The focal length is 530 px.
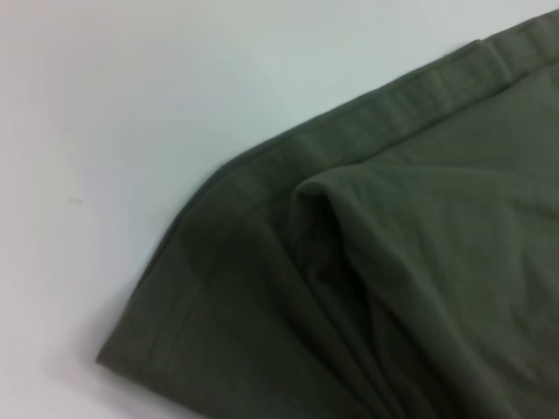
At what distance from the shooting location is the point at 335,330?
200 mm

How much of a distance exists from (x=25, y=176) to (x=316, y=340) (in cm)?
12.2

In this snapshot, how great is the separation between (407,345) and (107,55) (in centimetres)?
17.4

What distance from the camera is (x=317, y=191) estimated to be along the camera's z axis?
196 mm

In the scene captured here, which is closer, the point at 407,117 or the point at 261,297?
the point at 261,297

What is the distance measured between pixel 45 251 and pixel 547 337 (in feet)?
0.682

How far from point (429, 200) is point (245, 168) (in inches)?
3.22

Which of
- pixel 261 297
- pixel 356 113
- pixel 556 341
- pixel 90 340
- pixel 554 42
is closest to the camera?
pixel 90 340

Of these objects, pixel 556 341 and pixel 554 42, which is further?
pixel 554 42

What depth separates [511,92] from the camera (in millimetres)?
347

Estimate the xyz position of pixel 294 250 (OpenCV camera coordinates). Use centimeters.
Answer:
(0.8, 1.5, 20.9)

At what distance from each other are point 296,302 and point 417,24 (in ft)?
0.759

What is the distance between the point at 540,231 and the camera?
0.270m

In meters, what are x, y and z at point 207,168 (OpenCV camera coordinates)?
(-0.028, -0.019, 0.227)

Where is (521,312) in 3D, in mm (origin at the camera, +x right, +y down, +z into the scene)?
(110, 44, 238)

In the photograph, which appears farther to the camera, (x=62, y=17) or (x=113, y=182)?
(x=62, y=17)

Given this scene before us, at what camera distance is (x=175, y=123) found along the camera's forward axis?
0.233 m

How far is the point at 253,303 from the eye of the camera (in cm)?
20.1

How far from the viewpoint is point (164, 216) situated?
20.8 centimetres

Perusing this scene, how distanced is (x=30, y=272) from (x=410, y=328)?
131mm

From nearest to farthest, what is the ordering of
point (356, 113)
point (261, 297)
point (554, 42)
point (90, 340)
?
point (90, 340), point (261, 297), point (356, 113), point (554, 42)

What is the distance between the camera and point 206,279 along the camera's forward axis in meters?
0.199

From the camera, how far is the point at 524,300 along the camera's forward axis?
24.2cm
